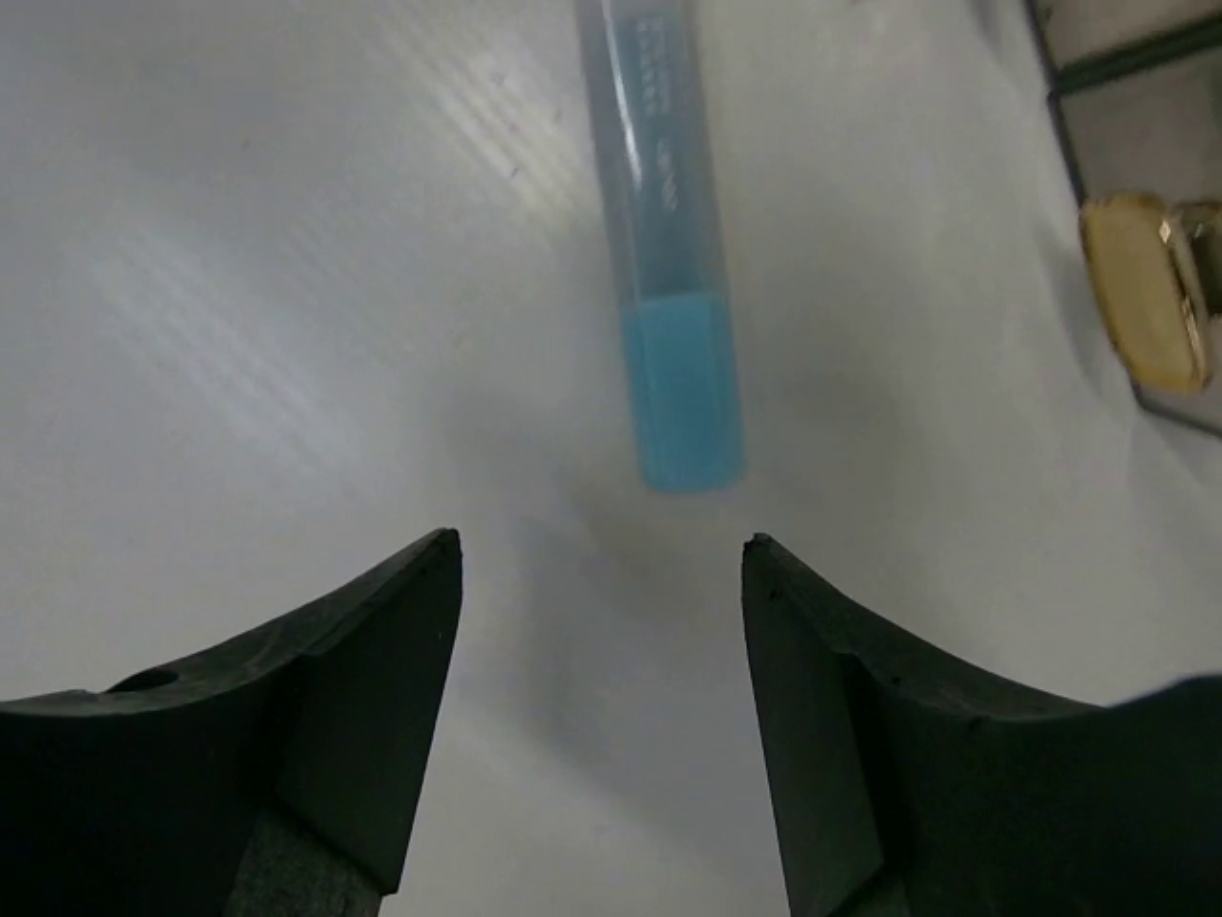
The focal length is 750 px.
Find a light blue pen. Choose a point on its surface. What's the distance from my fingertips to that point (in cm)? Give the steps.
Where the fingertips would meet: at (598, 549), depth ~ 14.9 cm
Light blue pen: at (671, 289), depth ~ 15.7 cm
Ahead = object depth - fingertip depth = 15.7 - 14.9 = 0.8 cm
Right of the fingertips ~ 1.5 cm
Down from the fingertips ~ -5.3 cm
Total distance = sqrt(ahead**2 + right**2 + down**2) = sqrt(0.8**2 + 1.5**2 + (-5.3)**2) = 5.6 cm
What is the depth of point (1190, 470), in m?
0.184
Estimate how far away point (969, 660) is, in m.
0.198
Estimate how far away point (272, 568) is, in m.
0.190
